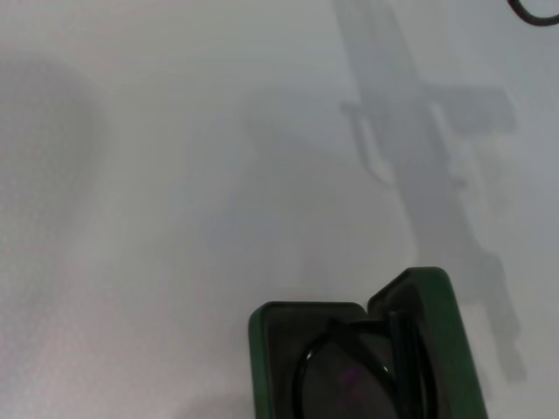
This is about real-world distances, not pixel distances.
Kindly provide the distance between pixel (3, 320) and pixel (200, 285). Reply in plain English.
The distance separating pixel (3, 320) and pixel (200, 285) is roughly 3.5 inches.
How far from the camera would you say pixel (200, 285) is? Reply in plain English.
The camera depth at pixel (200, 285) is 10.8 inches.
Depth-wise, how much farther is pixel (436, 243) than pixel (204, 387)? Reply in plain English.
Relative to the camera, pixel (436, 243) is deeper than pixel (204, 387) by 4.3 inches.
